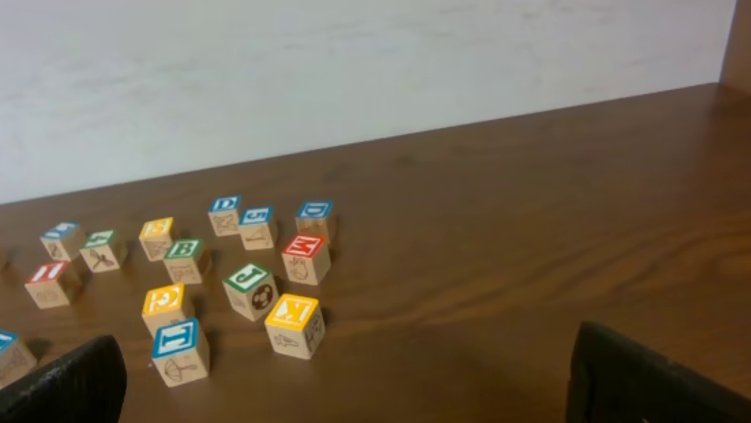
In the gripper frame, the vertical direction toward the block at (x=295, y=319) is down.
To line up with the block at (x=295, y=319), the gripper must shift left.
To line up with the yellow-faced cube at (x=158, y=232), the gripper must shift left.
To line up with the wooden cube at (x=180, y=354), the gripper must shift left.
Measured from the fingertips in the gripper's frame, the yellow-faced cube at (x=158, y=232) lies 17.8 cm to the left, 12.9 cm down and 31.2 cm forward.
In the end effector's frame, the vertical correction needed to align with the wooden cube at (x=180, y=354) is 13.8 cm down.
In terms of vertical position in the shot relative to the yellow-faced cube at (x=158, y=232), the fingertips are further down.
